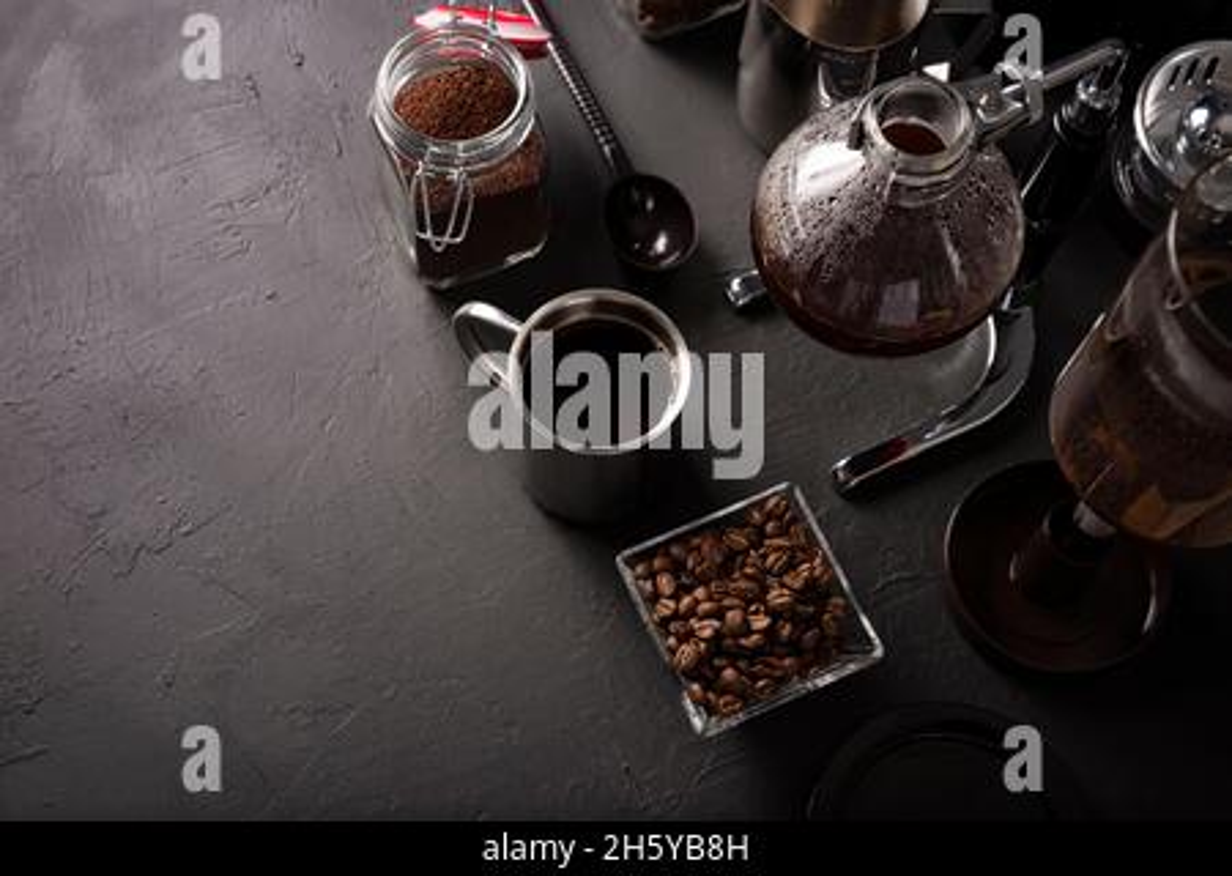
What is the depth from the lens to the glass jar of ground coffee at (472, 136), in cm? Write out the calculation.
Edge pixels: (420, 18), (494, 273)
True span across the line of sight: about 16.3 cm
Apparent span = sqrt((494 - 420)^2 + (273 - 18)^2) = 266 px
Focal length: about 1490 px
Distance = focal length * true span / apparent span = 1490 * 16.3 / 266 = 91.3 cm
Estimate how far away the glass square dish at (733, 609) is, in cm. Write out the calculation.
Edge pixels: (706, 516), (794, 700)
True span across the line of sight: about 12.0 cm
Apparent span = sqrt((794 - 706)^2 + (700 - 516)^2) = 204 px
Distance = focal length * true span / apparent span = 1490 * 12.0 / 204 = 87.6 cm
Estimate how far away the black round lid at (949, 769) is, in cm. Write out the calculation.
Edge pixels: (807, 802), (1091, 802)
True span across the line of sight: about 16.5 cm
Apparent span = 1091 - 807 = 284 px
Distance = focal length * true span / apparent span = 1490 * 16.5 / 284 = 86.6 cm
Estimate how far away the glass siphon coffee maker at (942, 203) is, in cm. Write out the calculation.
Edge pixels: (767, 294), (1121, 42)
True span across the line of sight: about 20.6 cm
Apparent span = sqrt((1121 - 767)^2 + (294 - 42)^2) = 435 px
Distance = focal length * true span / apparent span = 1490 * 20.6 / 435 = 70.6 cm
